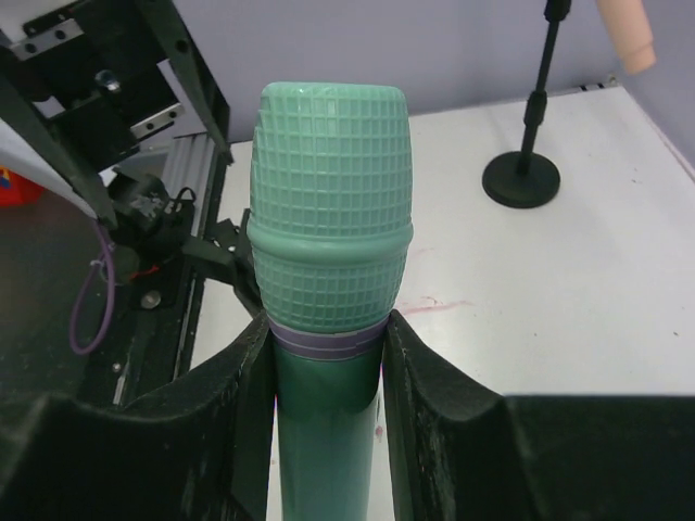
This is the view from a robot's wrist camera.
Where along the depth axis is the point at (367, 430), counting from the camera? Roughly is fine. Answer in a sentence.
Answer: That's 13 centimeters.
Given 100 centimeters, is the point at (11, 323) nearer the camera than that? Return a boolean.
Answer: true
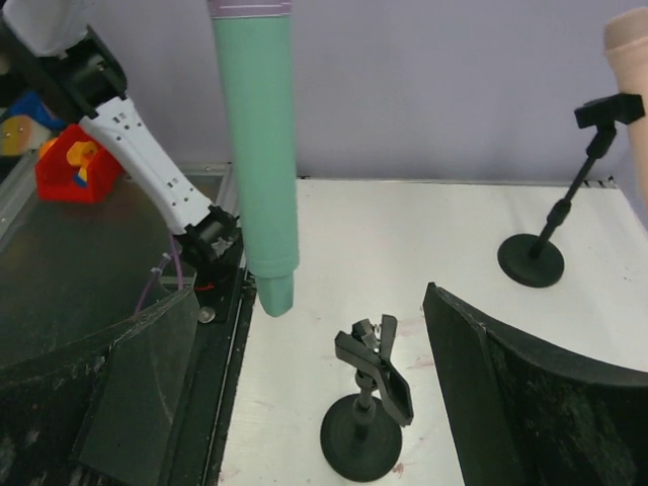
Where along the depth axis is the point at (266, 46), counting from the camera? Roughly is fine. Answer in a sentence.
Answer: That's 17 centimeters.
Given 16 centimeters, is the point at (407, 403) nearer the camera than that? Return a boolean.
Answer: false
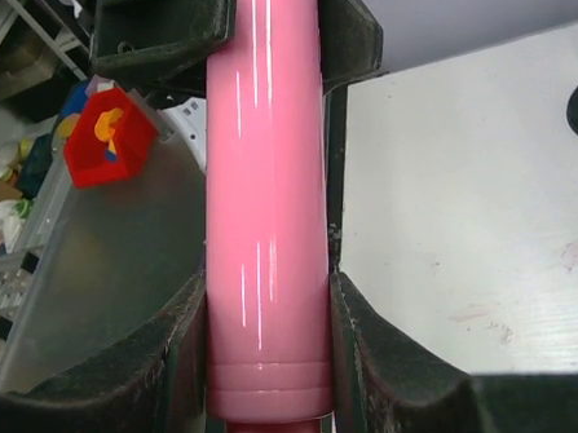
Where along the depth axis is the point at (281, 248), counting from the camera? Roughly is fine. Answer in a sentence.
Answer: That's 12 centimeters.
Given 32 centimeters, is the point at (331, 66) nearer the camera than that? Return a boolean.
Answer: true
